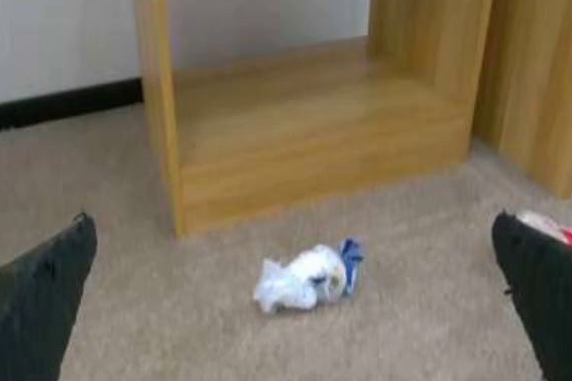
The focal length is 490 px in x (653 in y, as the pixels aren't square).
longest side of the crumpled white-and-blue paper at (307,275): 166mm
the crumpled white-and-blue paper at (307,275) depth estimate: 669mm
